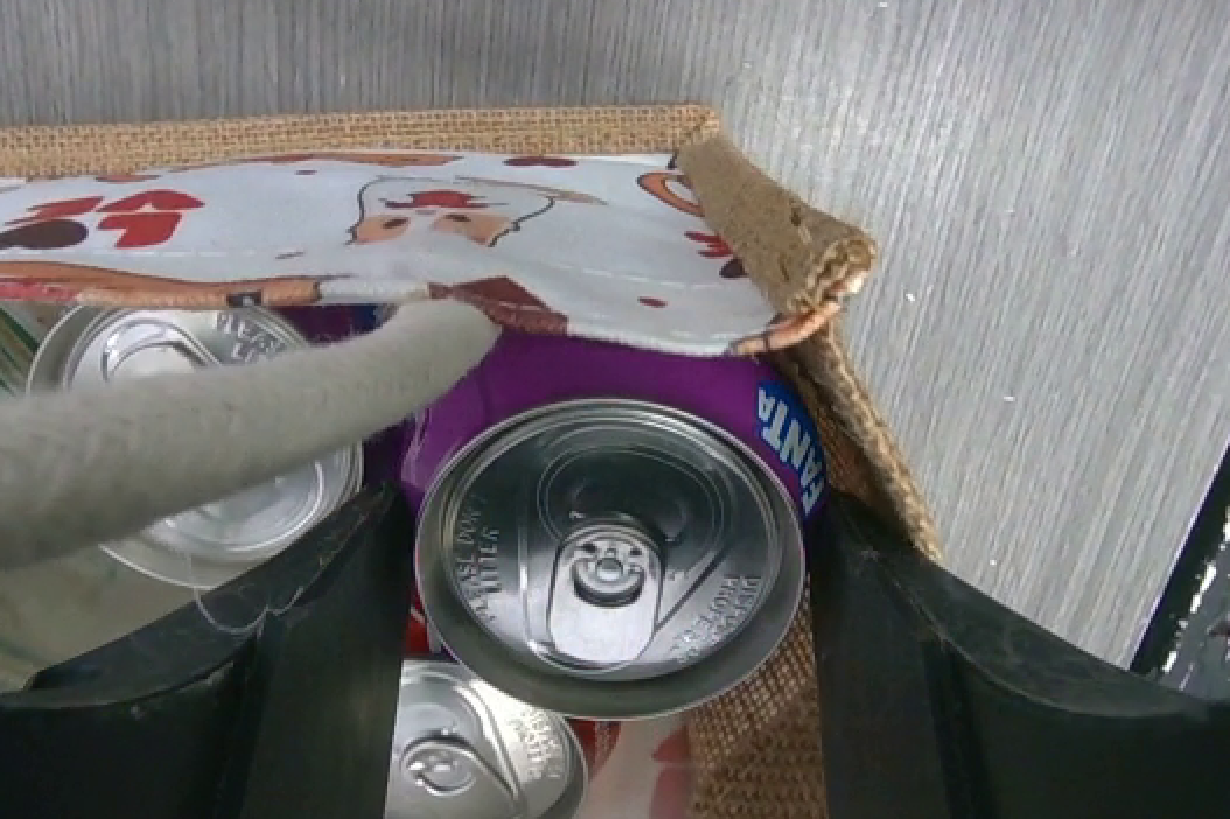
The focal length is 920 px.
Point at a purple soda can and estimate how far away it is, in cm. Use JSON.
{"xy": [612, 498], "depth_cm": 12.5}
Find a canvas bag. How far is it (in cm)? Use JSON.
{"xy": [757, 794], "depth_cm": 15.2}
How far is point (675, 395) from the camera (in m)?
0.12
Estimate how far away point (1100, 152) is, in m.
0.24
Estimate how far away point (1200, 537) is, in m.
0.28
